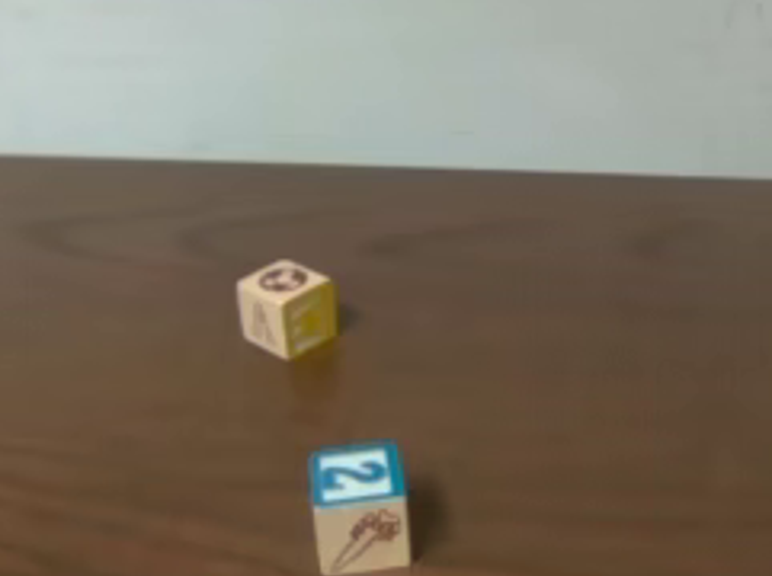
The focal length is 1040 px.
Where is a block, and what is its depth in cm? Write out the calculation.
Location: (357, 472)
Edge pixels: (352, 447), (368, 571)
Span in pixels = √((368 − 352)² + (571 − 447)²) = 125 px
Physical span ≈ 4.0 cm
Distance = focal length × physical span / span in pixels = 1040 × 4.0 / 125 = 33.3 cm
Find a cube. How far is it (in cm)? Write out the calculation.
Location: (286, 292)
Edge pixels: (286, 260), (286, 356)
Span in pixels = 356 − 260 = 96 px
Physical span ≈ 4.3 cm
Distance = focal length × physical span / span in pixels = 1040 × 4.3 / 96 = 46.6 cm
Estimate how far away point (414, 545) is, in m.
0.353
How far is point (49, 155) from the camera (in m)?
0.707
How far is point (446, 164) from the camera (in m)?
0.661
